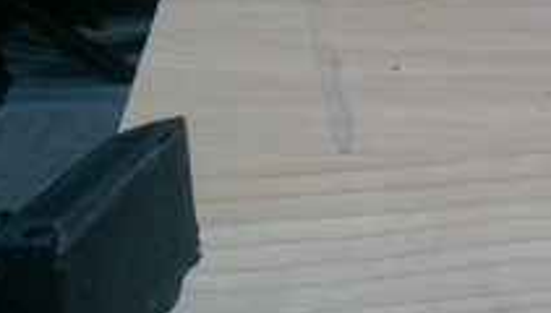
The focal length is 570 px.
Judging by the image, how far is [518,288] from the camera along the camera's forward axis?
0.157 m

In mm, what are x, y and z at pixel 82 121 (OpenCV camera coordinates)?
(-413, -79, 1326)

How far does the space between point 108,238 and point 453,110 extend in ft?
0.591

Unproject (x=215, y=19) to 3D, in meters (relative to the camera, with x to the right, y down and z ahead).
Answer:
(-0.029, -0.070, 0.295)

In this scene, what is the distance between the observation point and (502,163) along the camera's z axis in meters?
0.200

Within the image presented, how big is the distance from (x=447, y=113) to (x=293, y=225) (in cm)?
8.7

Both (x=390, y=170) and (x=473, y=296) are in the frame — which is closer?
(x=473, y=296)

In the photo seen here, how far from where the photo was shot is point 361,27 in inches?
11.25

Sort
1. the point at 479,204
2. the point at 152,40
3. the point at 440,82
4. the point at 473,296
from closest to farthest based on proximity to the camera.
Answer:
the point at 473,296
the point at 479,204
the point at 440,82
the point at 152,40

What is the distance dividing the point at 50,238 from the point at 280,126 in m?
0.160

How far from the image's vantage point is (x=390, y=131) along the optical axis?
0.711 feet

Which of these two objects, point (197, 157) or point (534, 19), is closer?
point (197, 157)

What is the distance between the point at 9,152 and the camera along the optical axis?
124.7 centimetres

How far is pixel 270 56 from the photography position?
10.46 inches

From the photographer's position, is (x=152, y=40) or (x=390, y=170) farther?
(x=152, y=40)

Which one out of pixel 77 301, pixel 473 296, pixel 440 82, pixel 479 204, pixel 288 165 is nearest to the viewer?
pixel 77 301

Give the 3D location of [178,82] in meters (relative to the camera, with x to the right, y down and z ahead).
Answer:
(-0.039, -0.032, 0.249)

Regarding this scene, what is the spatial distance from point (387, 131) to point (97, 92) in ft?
4.205

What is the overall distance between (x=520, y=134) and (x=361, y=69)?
0.078m

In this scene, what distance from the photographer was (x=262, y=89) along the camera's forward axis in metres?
0.243

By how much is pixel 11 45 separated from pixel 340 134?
1.434 meters

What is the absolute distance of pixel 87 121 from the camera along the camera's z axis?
132.6 cm

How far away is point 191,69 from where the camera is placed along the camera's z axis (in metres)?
0.258
